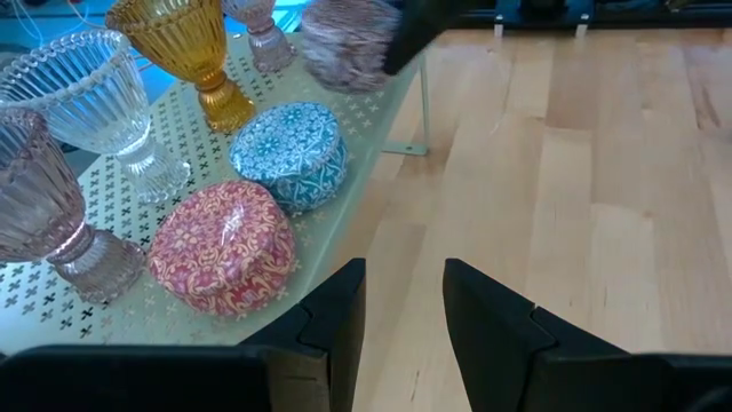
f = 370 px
**Question:** Could you tell me the width of the blue mosaic holder at pixel column 286, row 149?
**Answer:** About 6.4 cm

**Question:** What is the distance between the camera and the pink mosaic holder at pixel column 223, row 247?
**Answer:** About 16.3 cm

**Question:** Tell me how wide the pink mosaic holder at pixel column 223, row 247 is.
**Answer:** About 5.8 cm

**Question:** Find the depth of the amber cup at pixel column 182, row 46.
**Answer:** About 22.9 cm

**Question:** How far back from the lens is the pinkish stemmed cup at pixel column 46, row 188?
**Answer:** About 15.3 cm

**Question:** distance from camera to the blue mosaic holder at pixel column 286, row 149?
**Answer:** About 19.3 cm

